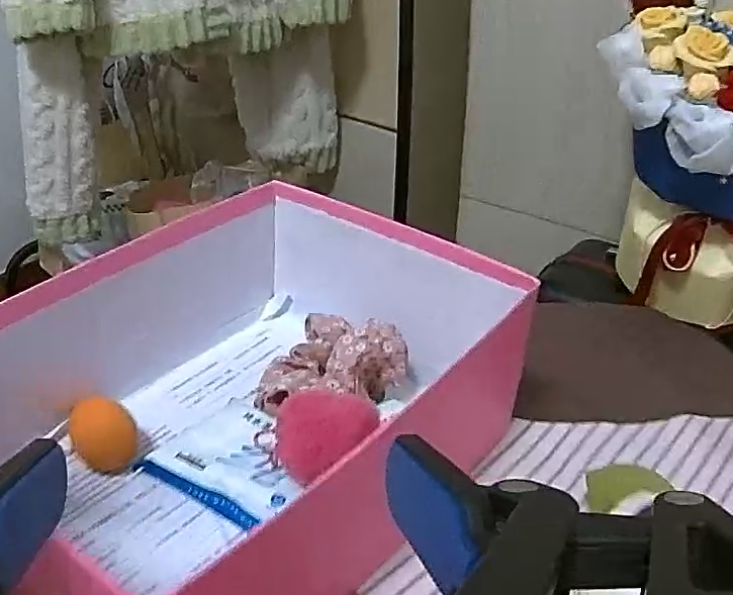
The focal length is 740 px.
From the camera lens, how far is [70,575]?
25.1 centimetres

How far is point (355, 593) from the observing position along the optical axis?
360 millimetres

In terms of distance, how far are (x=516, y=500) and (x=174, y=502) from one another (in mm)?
330

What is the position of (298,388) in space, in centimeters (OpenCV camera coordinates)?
(-3.9, 5.3, 43.8)

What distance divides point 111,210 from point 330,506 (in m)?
1.13

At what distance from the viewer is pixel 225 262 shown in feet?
1.64

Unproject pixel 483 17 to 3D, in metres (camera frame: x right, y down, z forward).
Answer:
(0.180, -0.398, 1.028)

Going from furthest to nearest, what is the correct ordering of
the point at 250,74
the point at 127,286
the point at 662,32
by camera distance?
1. the point at 250,74
2. the point at 662,32
3. the point at 127,286

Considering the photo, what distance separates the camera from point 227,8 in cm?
107.2

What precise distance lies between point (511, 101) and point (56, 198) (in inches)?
27.59

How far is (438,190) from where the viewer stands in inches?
53.91

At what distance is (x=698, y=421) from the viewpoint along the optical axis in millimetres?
480

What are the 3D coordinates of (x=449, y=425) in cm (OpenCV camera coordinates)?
(4.2, 6.3, 37.2)

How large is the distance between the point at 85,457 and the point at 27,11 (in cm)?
73.2

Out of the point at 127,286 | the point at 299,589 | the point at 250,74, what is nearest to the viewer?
the point at 299,589

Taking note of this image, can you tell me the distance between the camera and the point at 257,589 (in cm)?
27.2

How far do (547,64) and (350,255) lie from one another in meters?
0.65

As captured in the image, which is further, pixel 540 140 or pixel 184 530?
pixel 540 140

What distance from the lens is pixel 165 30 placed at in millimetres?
998

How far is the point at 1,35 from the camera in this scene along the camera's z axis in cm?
142.4

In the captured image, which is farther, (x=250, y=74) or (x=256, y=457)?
(x=250, y=74)

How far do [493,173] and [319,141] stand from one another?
1.254ft

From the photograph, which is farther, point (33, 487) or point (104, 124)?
point (104, 124)
